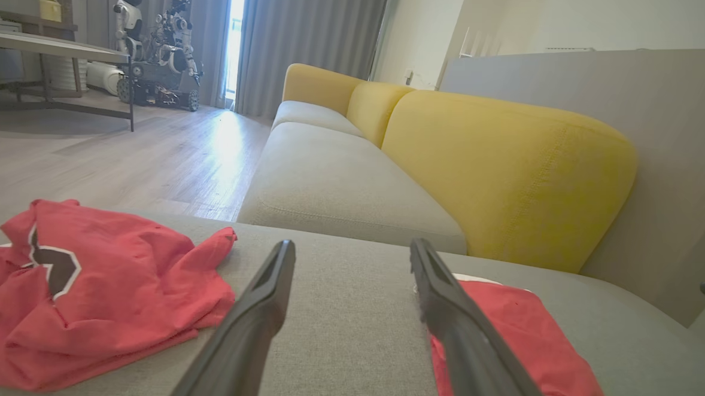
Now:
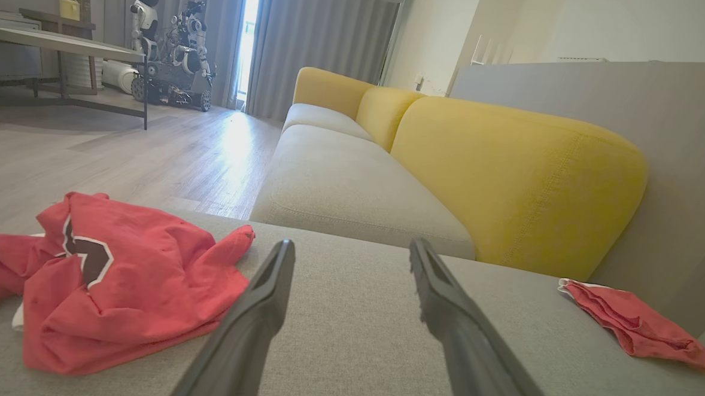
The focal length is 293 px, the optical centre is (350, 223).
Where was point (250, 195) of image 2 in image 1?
[240, 195]
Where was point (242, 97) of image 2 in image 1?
[231, 96]
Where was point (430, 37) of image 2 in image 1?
[419, 31]
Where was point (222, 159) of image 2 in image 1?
[211, 159]
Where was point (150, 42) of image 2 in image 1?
[135, 42]
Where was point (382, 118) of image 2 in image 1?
[372, 113]
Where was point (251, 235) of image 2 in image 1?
[232, 237]
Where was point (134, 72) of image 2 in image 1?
[120, 73]
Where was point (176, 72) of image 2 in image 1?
[163, 71]
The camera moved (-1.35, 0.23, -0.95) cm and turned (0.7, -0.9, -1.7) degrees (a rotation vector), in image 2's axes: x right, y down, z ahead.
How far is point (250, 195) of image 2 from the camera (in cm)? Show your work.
In image 1: (240, 195)
Lens distortion: small
Corrected for the turn = (240, 195) rotated by (-0.7, 0.9, 1.7) degrees = (246, 196)
Disparity in x = 246 - 250 = -4 px, too small to triangulate
Depth by eye: about 143.3 cm
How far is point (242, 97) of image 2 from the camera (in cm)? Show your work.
In image 1: (231, 96)
Lens distortion: small
Corrected for the turn = (231, 96) rotated by (-0.7, 0.9, 1.7) degrees = (241, 98)
Disparity in x = 241 - 242 = -1 px, too small to triangulate
Depth by eye: about 346.3 cm
